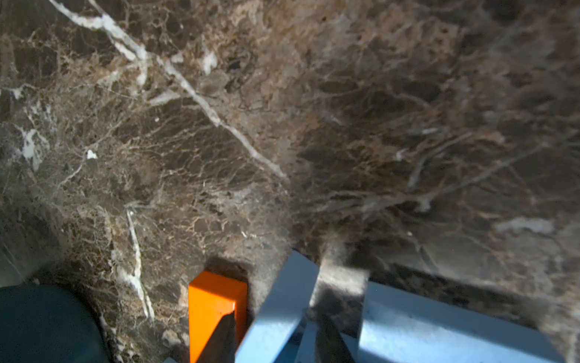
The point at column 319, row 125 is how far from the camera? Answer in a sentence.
The z-distance from the camera to the point at column 319, row 125 is 4.1 inches.

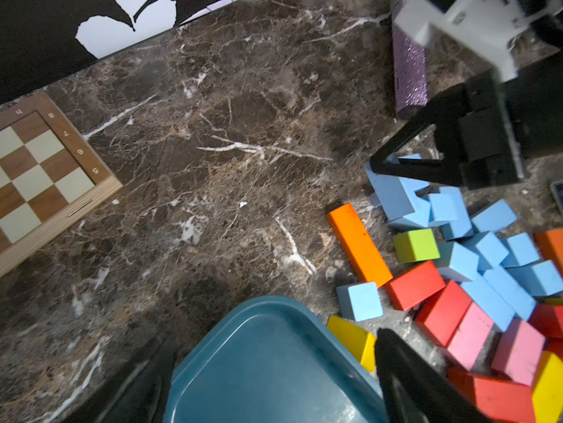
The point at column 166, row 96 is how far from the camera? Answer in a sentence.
The z-distance from the camera to the point at column 166, row 96 is 11.5 inches.

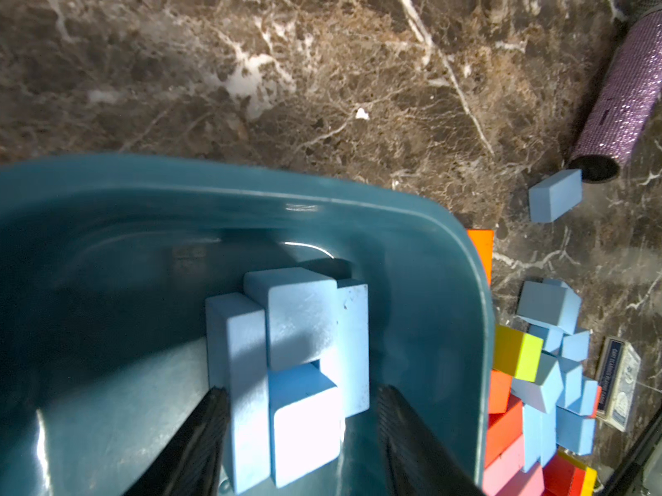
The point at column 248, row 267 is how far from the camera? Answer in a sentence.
The z-distance from the camera to the point at column 248, row 267 is 4.7 inches.

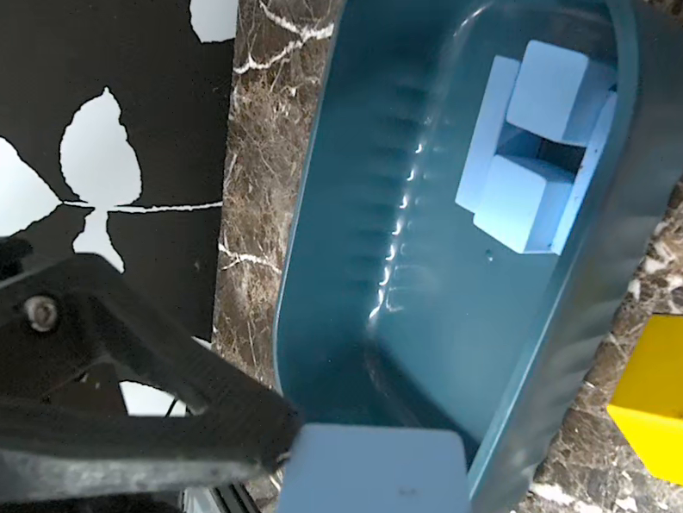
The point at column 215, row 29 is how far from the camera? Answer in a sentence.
The z-distance from the camera to the point at column 215, row 29 is 23.4 inches.

